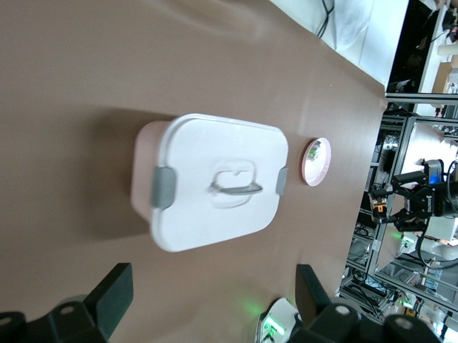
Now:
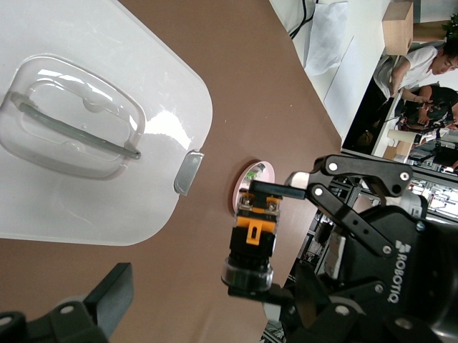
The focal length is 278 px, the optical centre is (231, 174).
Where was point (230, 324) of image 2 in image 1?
[319, 259]
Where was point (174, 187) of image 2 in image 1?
[276, 193]
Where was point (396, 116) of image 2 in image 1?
[444, 30]
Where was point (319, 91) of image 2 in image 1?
[353, 58]
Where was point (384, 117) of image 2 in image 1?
[430, 36]
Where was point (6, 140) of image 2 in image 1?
[213, 203]
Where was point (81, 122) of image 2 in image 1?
[234, 182]
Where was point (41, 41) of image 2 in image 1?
[216, 158]
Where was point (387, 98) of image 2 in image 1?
[432, 10]
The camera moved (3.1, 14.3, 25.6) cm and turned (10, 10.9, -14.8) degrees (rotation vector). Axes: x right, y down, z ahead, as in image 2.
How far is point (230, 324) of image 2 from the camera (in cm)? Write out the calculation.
In image 1: (319, 259)
Lens distortion: small
Without the rotation = (319, 259) rotated by (-10, -10.9, 14.8) degrees = (237, 325)
Disparity in x = 237 − 230 = 7 px, too small to triangulate
Depth ≈ 98.0 cm
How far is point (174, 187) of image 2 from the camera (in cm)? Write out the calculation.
In image 1: (276, 193)
Lens distortion: small
Without the rotation = (276, 193) rotated by (-10, -10.9, 14.8) degrees = (211, 246)
Disparity in y = 246 − 187 = 59 px
Pixels from centre = 246 − 174 = 72 px
Depth = (focal length × move down − pixels from centre × move ahead) / disparity = (278 × 14.3 − 72 × 25.6) / 59 = (3975.4 − 1843.2) / 59 = 2132.2 / 59 = 36.1 cm
